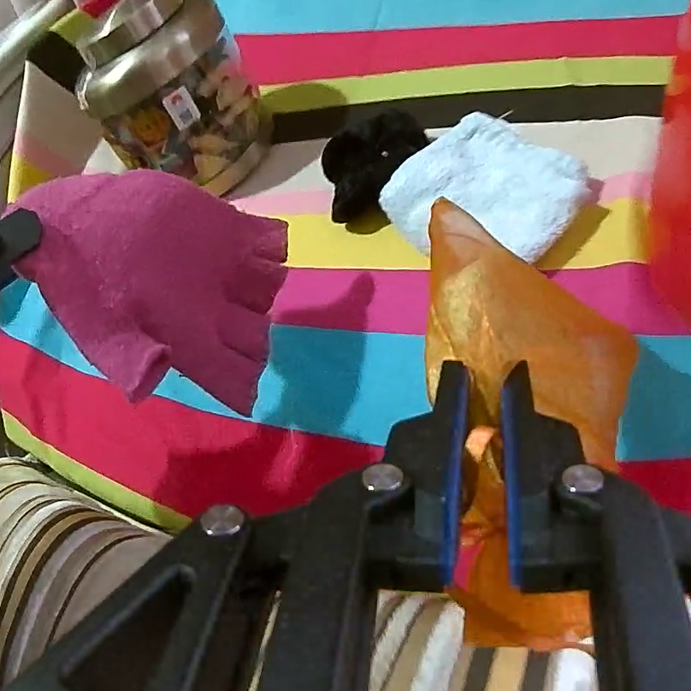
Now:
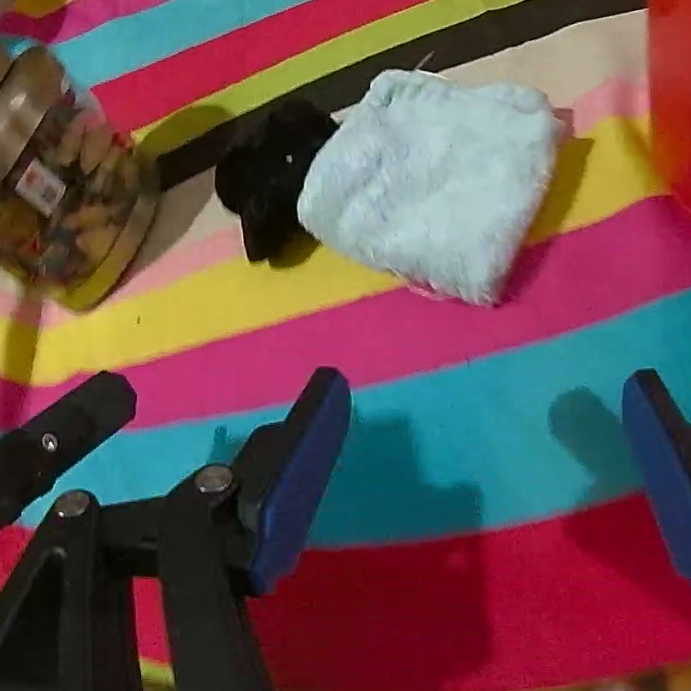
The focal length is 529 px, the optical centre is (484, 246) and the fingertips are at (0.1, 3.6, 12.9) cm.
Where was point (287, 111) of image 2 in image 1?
[395, 119]
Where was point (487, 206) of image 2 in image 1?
[516, 235]
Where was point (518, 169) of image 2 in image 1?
[545, 215]
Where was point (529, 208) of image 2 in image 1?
[543, 244]
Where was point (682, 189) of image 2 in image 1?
[655, 265]
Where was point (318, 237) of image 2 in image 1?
[390, 218]
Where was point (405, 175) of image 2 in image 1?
[465, 194]
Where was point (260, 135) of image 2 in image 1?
[368, 130]
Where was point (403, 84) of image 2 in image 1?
[485, 127]
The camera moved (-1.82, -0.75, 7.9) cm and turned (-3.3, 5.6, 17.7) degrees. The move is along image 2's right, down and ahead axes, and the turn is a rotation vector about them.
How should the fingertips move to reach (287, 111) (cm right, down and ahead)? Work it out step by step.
In image 1: (395, 119)
Lens distortion: too large to triangulate
Estimated depth ≈ 26.3 cm
Right of the camera ≈ -10.6 cm
Down from the camera ≈ -7.2 cm
Offset = (right, down, depth) − fingertips = (-10.6, -7.2, 26.3) − (0.1, 3.6, 12.9) = (-10.7, -10.8, 13.4) cm
If I closed now, would that point be between the fingertips? no
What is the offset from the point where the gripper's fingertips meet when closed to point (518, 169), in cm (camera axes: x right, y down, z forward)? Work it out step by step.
In image 1: (545, 215)
Lens distortion: small
Corrected for the turn = (545, 215) rotated by (3.3, -5.6, -17.7) degrees = (477, 176)
Parallax in x = 477 − 518 = -41 px
Pixels from centre = 477 − 484 = -7 px
Depth = (focal length × move right − pixels from centre × move ahead) / parallax = (529 × (-1.82) − (-7) × 7.9) / (-41) = (-962.78 − (-55.3)) / (-41) = -907.48 / (-41) = 22.1 cm
Right of the camera = (x − centre x) × depth / focal length = (518 − 484) × 22.1 / 529 = 1.4 cm
Down from the camera = (y − centre y) × depth / focal length = (169 − 246) × 22.1 / 529 = -3.2 cm
Offset = (right, down, depth) − fingertips = (1.4, -3.2, 22.1) − (0.1, 3.6, 12.9) = (1.3, -6.8, 9.2) cm
If I closed now, would that point be between the fingertips? no
